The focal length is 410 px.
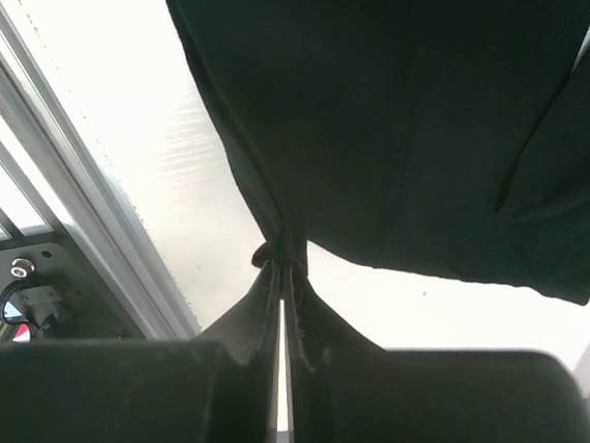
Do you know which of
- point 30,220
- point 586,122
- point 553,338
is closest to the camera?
point 586,122

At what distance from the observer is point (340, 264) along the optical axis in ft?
0.952

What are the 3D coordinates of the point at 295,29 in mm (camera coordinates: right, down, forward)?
(0, -87, 185)

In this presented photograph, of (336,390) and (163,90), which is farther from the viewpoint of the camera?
(163,90)

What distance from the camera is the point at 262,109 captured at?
0.685 ft

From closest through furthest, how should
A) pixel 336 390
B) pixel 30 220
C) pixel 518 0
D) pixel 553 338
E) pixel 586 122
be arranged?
pixel 336 390 < pixel 518 0 < pixel 586 122 < pixel 30 220 < pixel 553 338

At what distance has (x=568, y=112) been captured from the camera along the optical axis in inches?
8.36

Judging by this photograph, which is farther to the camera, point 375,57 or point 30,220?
point 30,220

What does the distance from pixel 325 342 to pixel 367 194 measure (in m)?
0.173

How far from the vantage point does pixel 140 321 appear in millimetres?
319

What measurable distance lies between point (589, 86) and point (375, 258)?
14.7 centimetres

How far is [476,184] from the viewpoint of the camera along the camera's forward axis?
0.786 feet

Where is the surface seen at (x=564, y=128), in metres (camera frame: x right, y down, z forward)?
(0.142, -0.049, 0.217)

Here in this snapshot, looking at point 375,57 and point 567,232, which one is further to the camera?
point 567,232

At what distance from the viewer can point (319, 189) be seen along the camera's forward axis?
24.1cm

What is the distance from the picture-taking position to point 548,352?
38.1 centimetres

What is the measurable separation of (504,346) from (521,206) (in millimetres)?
182

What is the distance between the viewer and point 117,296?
0.303 metres

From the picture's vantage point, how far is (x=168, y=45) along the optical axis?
0.190 m

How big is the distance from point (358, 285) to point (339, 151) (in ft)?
0.397

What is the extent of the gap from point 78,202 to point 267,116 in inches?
5.44

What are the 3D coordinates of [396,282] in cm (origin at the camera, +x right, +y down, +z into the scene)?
(7.6, 4.6, 30.6)

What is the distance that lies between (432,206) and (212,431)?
23.6 cm
